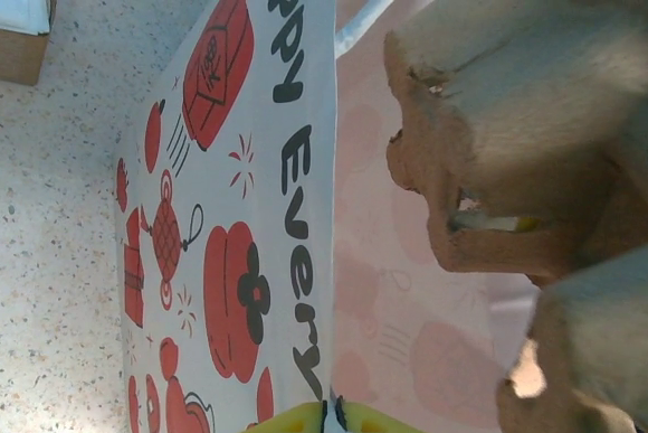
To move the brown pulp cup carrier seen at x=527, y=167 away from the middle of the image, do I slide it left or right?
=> Right
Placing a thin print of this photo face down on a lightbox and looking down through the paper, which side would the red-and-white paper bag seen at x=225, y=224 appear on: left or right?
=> Right
